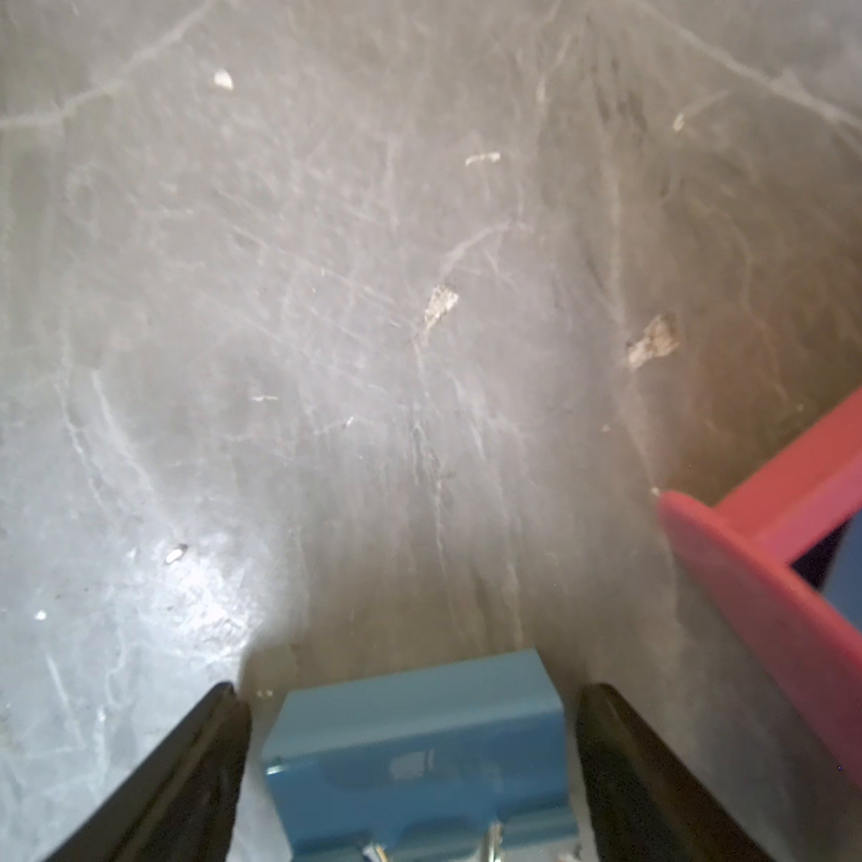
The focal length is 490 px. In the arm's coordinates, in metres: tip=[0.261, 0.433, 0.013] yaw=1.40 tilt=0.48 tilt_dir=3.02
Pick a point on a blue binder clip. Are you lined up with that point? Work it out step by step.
Blue binder clip: pixel (416, 753)
Going straight down, the gripper lands at: (405, 709)
Error right in the picture: about 0.003 m
Error up in the picture: about 0.001 m
Picture right, in the arm's axes = (cos(yaw), sin(yaw)) = (cos(1.40), sin(1.40)) = (0.170, 0.985)
Picture up, in the arm's axes = (-sin(yaw), cos(yaw)) = (-0.985, 0.170)
Move = error right * picture right + error up * picture up = 0.003 * (0.170, 0.985) + 0.001 * (-0.985, 0.170) = (0.000, 0.003) m
Target = tip + move = (0.261, 0.433) + (0.000, 0.003) = (0.261, 0.436) m
Length of the move = sqrt(0.000^2 + 0.003^2) = 0.003 m
Lined up (within 0.02 m)? 0.003 < 0.02, so yes
